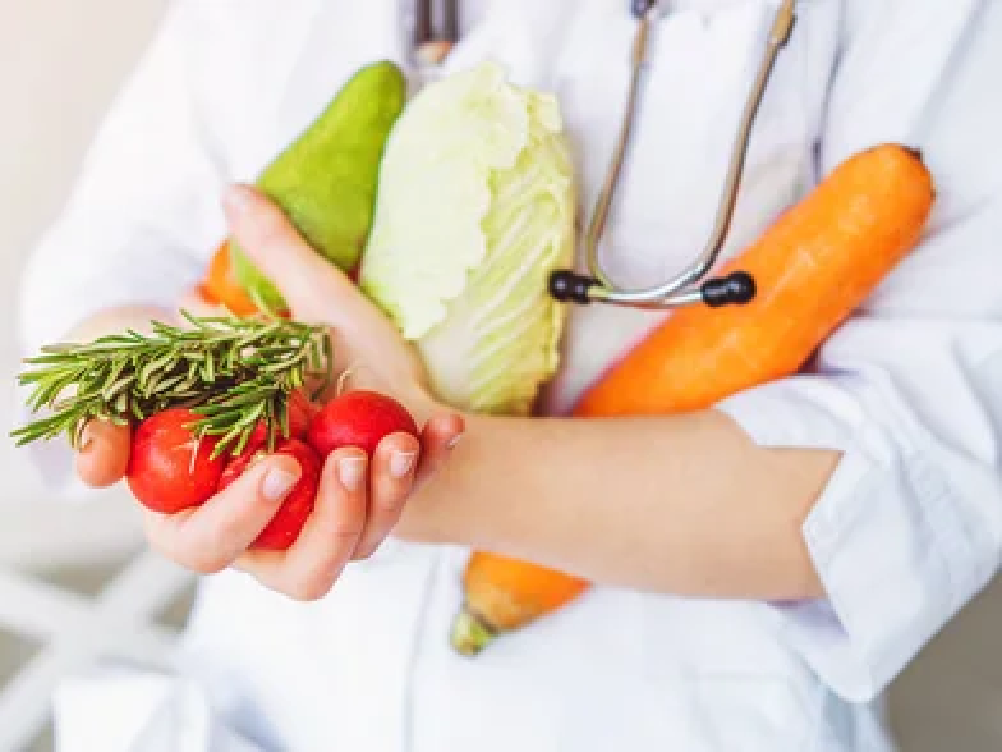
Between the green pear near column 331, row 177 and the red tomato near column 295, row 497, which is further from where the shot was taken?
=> The green pear, it's more distant.
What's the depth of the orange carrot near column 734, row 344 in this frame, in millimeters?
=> Estimated at 827 mm.
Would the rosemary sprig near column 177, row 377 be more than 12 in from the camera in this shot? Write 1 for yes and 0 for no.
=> 1
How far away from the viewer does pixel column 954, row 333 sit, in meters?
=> About 0.823 m.
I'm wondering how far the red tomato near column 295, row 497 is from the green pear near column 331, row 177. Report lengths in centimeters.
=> approx 18.5 cm
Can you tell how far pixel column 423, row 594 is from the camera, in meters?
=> Around 0.870 m.
